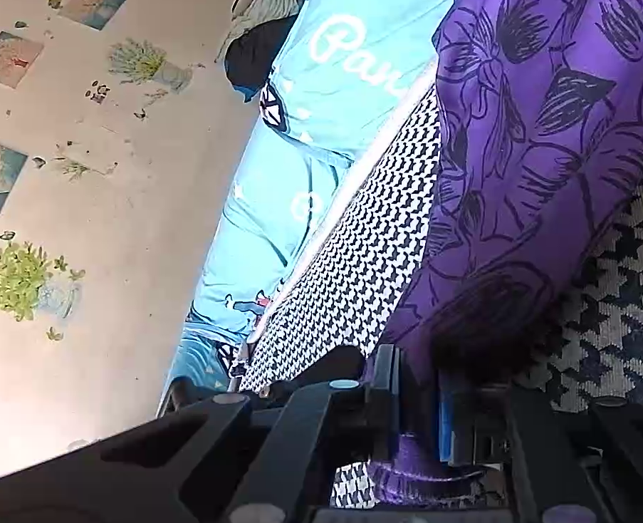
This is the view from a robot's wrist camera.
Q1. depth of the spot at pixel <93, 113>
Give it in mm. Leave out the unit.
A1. 2295

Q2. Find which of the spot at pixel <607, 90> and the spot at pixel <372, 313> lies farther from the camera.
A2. spot at pixel <372, 313>

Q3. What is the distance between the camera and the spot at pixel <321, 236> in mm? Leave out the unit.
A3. 826

